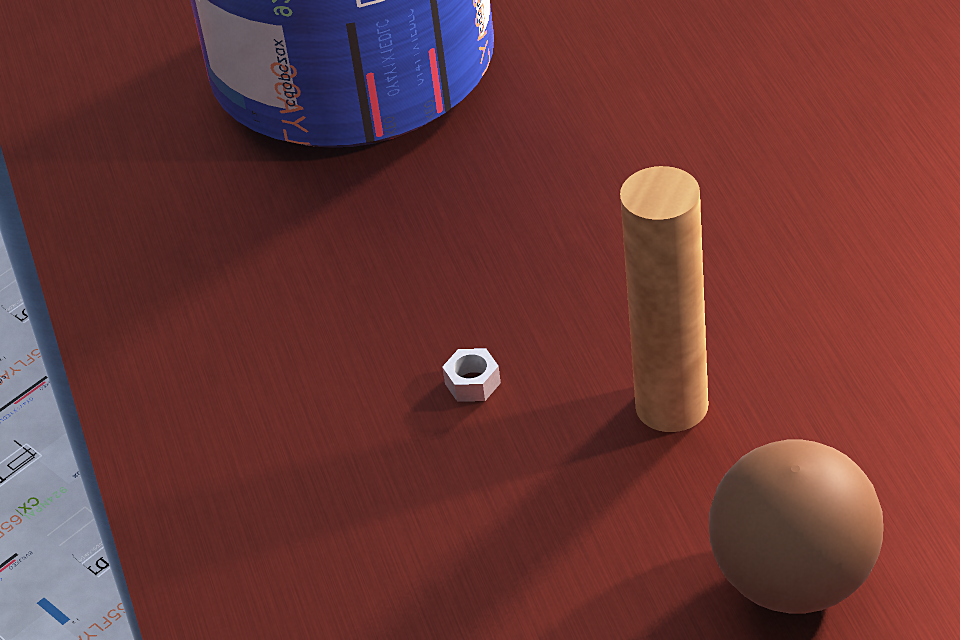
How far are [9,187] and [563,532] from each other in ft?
1.03

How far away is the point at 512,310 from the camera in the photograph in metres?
0.64

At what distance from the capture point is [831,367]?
609 millimetres

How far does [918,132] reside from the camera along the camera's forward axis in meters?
0.67

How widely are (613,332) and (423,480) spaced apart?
0.07 meters

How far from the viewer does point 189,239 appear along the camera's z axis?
2.192ft

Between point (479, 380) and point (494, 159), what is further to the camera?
point (494, 159)

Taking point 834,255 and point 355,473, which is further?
point 834,255

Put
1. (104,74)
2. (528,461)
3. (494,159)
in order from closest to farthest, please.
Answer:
(528,461) < (494,159) < (104,74)

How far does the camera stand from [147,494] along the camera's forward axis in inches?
23.65

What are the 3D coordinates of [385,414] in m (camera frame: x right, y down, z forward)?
(-0.025, 0.025, 0.613)

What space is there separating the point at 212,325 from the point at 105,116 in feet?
0.33

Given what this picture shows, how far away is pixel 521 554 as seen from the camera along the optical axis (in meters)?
0.57

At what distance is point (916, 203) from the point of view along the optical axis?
0.65m

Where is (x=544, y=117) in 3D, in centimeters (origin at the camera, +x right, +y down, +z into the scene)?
(1.9, -6.0, 69.1)

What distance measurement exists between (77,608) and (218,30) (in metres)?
1.82

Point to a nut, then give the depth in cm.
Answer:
(470, 365), 61.8 cm

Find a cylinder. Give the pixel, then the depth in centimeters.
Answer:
[665,296], 56.4 centimeters

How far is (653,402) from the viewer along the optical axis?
59.3 cm
